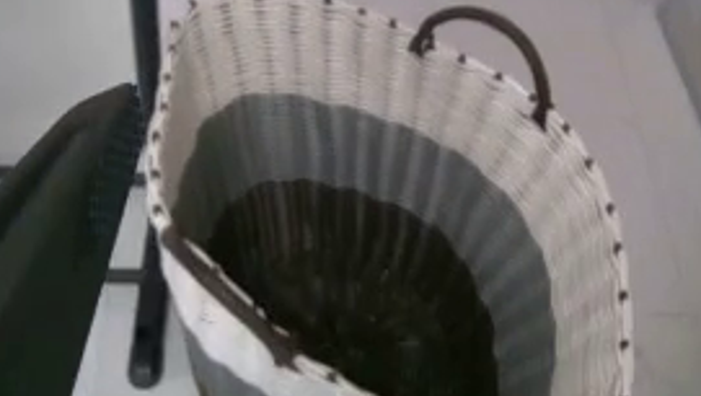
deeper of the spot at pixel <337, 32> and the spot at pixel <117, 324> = the spot at pixel <117, 324>
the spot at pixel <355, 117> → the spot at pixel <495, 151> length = 16.4 centimeters
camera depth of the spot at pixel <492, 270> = 93.8 centimeters
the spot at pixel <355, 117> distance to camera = 91.7 centimeters
